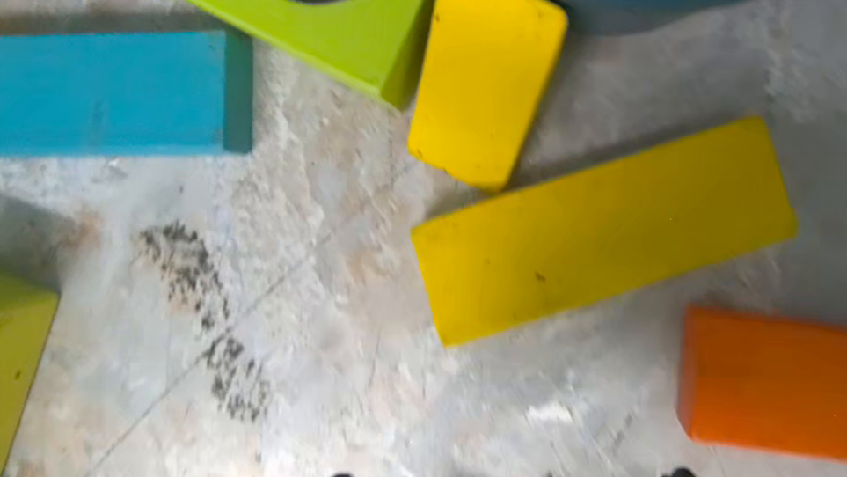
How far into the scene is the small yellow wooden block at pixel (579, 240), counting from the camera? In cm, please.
Close to 14.5 cm.
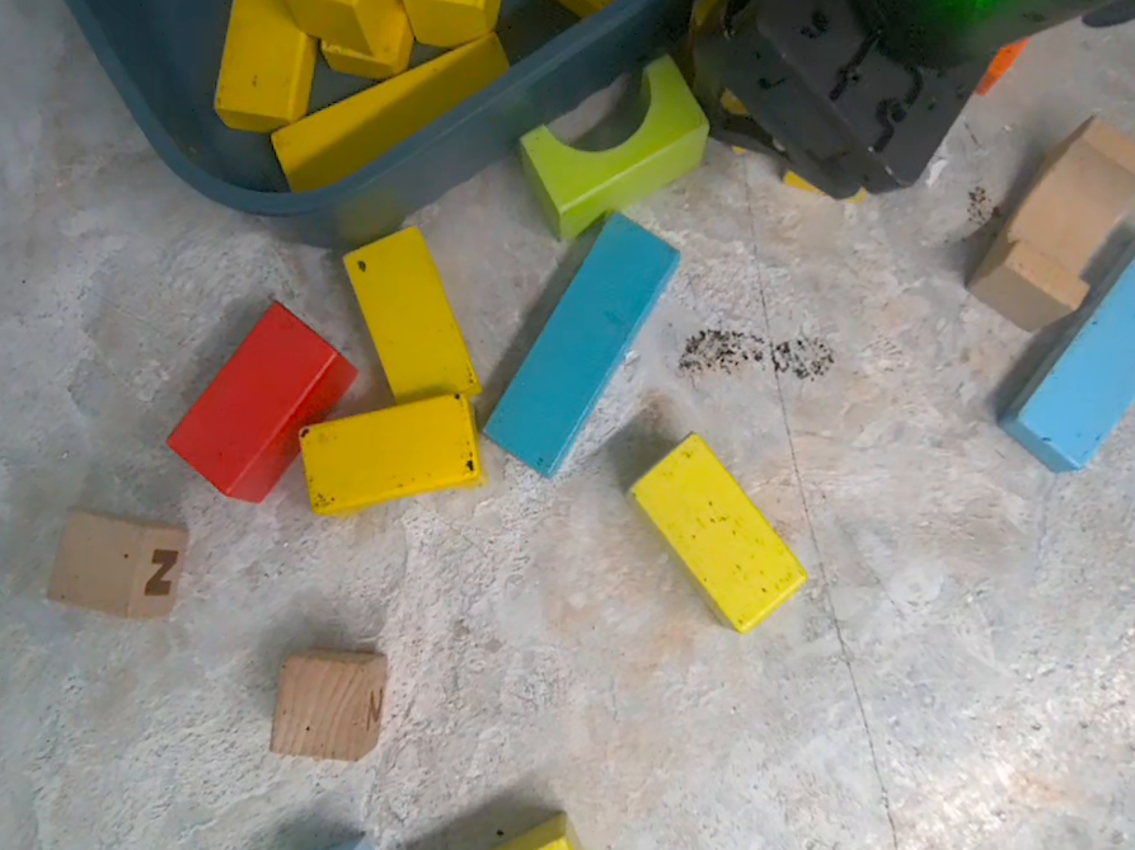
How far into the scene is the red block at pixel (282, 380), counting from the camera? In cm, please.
Close to 28.7 cm.
